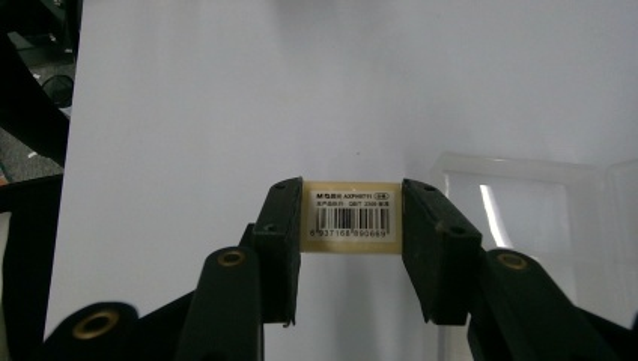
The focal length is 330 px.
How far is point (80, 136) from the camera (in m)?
0.185
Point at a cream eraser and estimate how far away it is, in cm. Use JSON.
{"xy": [351, 211], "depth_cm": 8.9}
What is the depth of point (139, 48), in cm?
20.2
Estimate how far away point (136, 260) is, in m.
0.162
